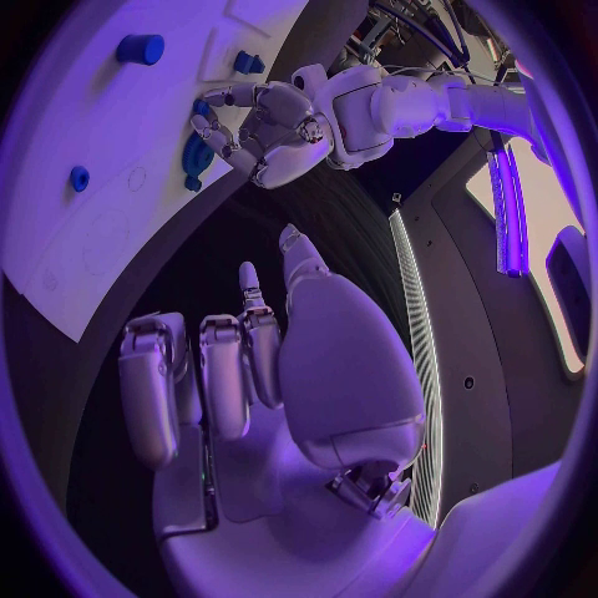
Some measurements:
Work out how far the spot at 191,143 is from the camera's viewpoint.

15.1 centimeters.

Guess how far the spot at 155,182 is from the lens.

13.6 centimeters.

